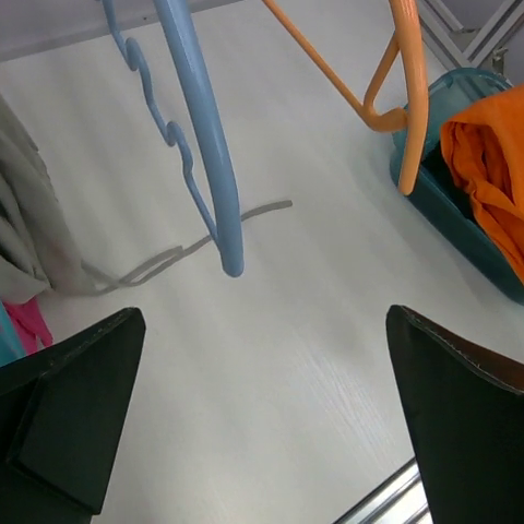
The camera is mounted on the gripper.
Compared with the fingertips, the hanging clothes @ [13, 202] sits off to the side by 154 mm to the left.
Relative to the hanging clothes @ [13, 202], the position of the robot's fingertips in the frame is lower.
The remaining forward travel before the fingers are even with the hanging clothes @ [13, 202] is 112 mm.
